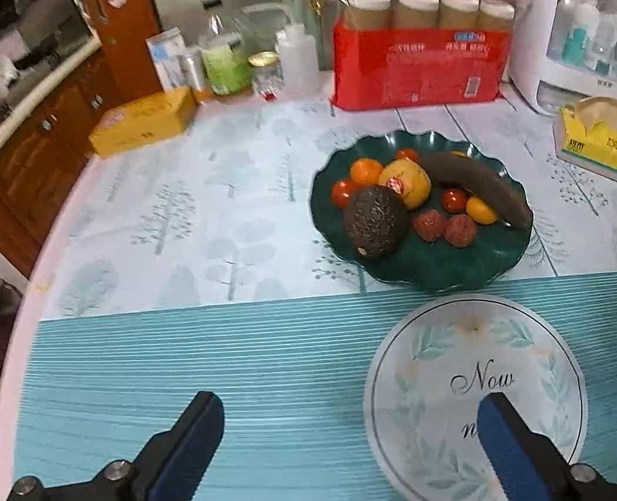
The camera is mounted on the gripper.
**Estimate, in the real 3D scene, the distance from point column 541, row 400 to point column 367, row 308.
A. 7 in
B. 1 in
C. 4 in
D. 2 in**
A. 7 in

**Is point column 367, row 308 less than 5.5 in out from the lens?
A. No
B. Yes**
A. No

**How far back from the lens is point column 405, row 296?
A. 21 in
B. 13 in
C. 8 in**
B. 13 in

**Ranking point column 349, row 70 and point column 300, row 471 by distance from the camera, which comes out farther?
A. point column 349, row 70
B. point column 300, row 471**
A. point column 349, row 70

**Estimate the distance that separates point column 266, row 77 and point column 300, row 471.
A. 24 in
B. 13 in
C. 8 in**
A. 24 in

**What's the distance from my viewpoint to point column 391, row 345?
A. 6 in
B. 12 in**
B. 12 in

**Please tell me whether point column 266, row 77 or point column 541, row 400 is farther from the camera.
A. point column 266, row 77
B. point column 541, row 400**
A. point column 266, row 77

